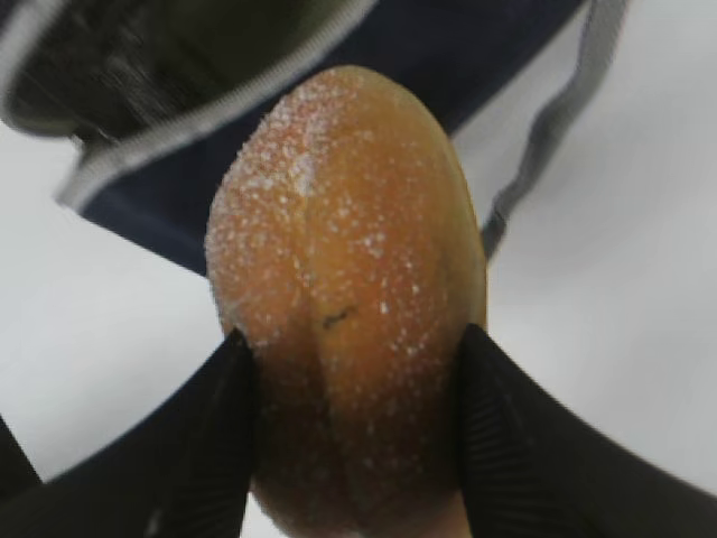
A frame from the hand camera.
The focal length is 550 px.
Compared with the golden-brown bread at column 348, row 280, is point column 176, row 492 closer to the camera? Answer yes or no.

Yes

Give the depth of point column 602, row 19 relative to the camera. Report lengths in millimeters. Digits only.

346

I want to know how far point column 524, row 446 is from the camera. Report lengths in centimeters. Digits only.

7.5

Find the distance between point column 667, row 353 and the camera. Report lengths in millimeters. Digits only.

331

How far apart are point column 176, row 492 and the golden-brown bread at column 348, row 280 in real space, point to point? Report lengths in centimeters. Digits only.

4.3

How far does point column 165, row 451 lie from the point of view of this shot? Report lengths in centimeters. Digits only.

7.4

